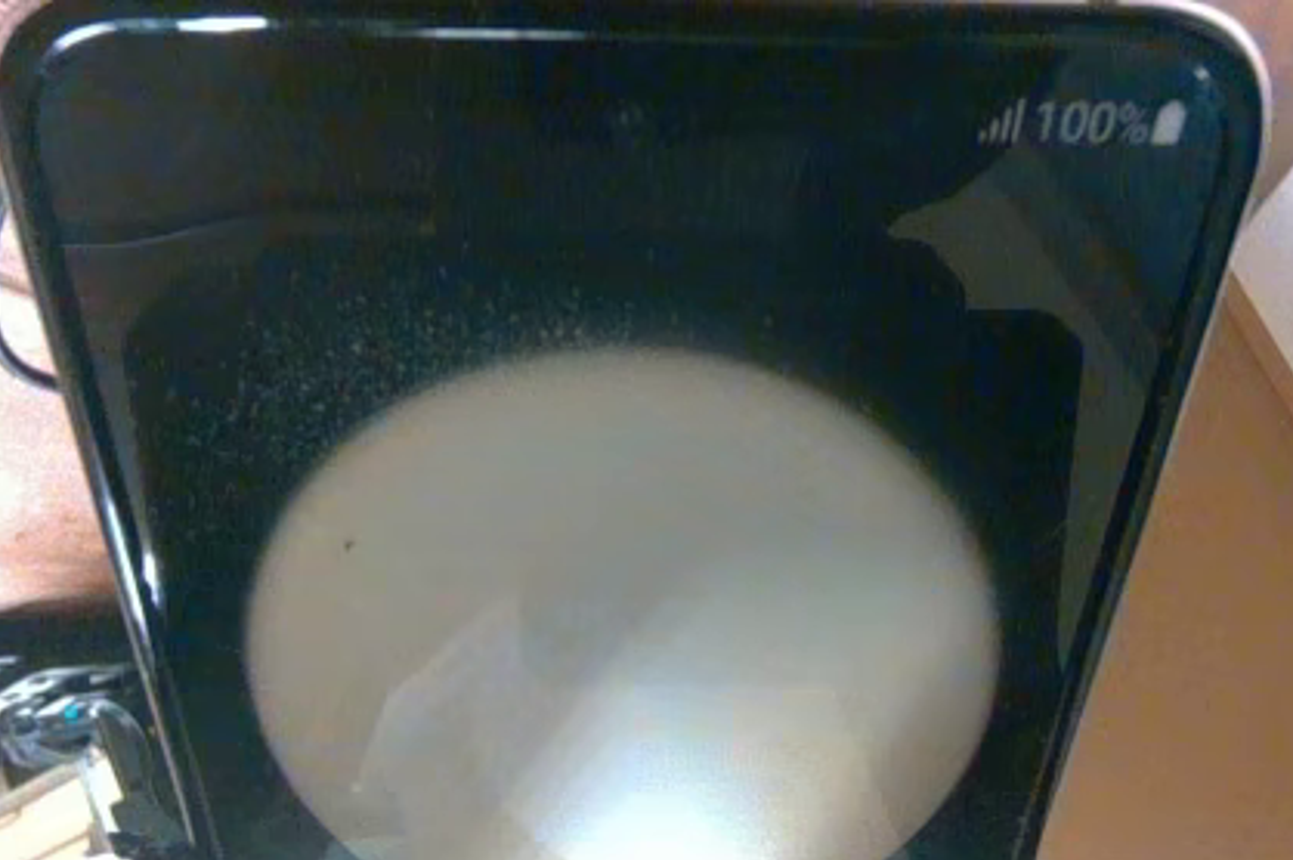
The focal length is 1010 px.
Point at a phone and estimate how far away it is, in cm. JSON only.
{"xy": [623, 326], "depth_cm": 6.5}
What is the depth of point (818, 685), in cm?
7.7
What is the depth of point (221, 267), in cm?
6.3
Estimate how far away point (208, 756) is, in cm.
8.1
